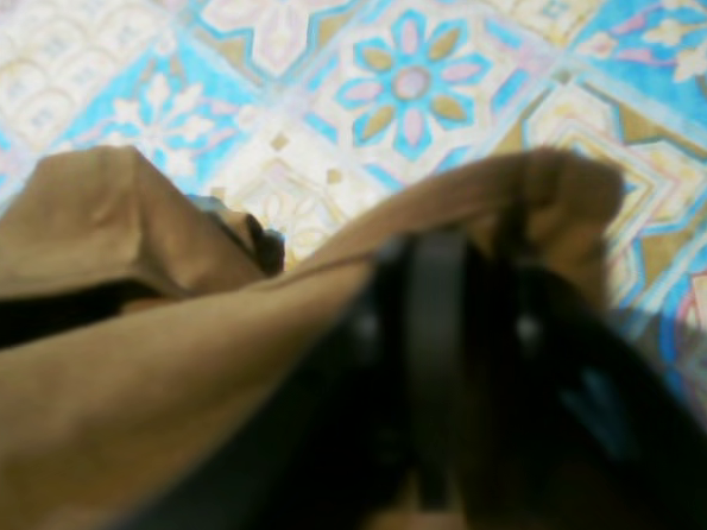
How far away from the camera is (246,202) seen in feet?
0.901

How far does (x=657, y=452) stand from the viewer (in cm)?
6.4

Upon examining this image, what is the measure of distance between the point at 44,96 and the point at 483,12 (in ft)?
0.694

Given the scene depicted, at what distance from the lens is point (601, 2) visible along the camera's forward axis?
9.91 inches

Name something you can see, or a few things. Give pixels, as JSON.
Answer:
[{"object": "t-shirt", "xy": [4, 449]}]

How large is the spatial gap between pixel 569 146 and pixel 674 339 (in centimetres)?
8.1

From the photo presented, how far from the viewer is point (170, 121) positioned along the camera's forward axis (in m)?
0.308

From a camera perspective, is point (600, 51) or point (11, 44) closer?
point (600, 51)

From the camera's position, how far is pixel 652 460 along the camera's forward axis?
2.48 inches

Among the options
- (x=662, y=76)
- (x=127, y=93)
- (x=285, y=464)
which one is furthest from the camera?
(x=127, y=93)

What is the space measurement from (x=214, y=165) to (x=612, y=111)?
6.36 inches

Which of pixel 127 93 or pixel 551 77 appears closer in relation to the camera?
pixel 551 77

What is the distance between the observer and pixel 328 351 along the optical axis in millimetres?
89

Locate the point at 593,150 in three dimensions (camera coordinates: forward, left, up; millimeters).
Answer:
(227, -86, 41)

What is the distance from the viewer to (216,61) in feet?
1.030

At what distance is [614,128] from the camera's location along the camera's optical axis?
22.7 centimetres

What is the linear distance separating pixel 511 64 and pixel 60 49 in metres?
0.227

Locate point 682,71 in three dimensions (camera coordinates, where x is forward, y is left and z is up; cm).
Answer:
(22.6, -12.0, 7.1)
